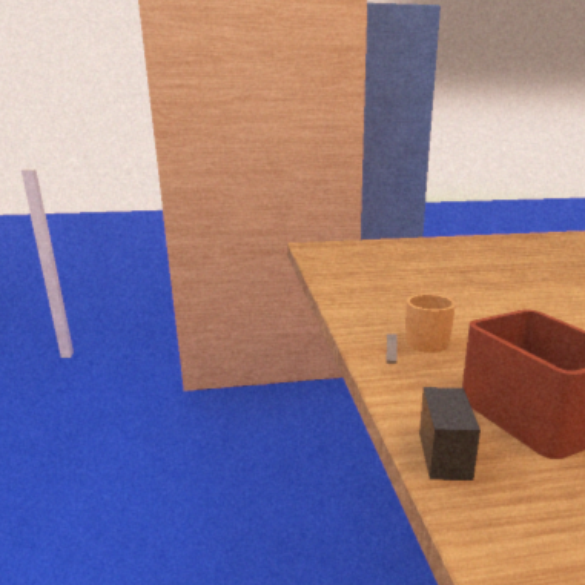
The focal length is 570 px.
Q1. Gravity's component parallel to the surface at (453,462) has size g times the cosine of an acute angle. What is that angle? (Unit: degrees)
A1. 0 degrees

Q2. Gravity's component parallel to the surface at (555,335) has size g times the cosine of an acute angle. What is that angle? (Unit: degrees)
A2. 0 degrees

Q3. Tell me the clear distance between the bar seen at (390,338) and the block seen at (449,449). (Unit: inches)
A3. 5.9 in

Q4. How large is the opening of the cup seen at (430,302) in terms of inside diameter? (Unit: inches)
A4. 2.1 in

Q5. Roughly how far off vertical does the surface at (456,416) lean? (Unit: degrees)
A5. 90 degrees

